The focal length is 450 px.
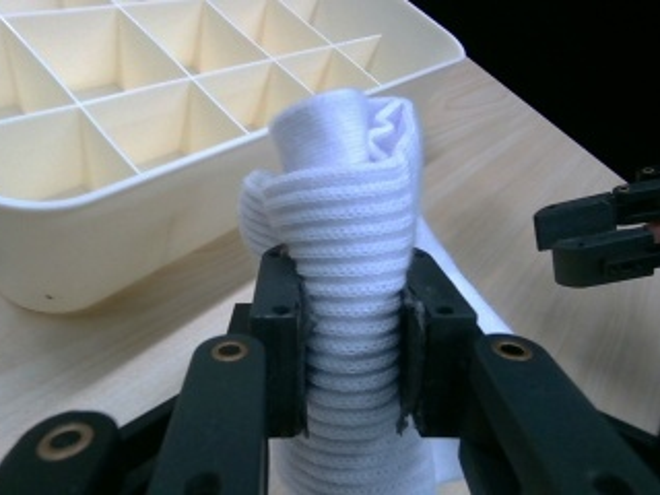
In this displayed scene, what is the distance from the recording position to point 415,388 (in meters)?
0.08

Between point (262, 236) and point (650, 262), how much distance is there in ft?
0.62

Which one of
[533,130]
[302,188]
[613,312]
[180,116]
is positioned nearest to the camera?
[302,188]

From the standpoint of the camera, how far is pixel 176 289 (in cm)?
20.2

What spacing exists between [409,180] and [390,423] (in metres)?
0.05

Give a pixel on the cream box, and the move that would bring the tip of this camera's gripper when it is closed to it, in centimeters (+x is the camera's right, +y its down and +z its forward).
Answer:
(77,248), offset (-8.4, -0.7, 2.3)

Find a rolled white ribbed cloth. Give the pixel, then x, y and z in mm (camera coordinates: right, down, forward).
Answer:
(349, 207), at (3, -7, 83)

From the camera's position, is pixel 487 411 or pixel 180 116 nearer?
pixel 487 411

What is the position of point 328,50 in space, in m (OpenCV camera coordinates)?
(-0.001, -0.124, 0.281)

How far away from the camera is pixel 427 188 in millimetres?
327

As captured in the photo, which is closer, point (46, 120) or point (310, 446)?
point (310, 446)

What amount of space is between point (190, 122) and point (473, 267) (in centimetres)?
19.4

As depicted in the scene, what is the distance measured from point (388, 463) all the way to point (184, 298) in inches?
5.45

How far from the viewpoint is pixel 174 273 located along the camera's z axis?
20.6cm

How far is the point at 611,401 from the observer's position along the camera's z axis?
0.27 metres

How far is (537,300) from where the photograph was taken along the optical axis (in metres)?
0.30

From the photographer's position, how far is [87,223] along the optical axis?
129 millimetres

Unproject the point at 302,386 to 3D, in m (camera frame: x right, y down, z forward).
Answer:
(-0.005, 0.024, 0.078)

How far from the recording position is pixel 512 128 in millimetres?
445
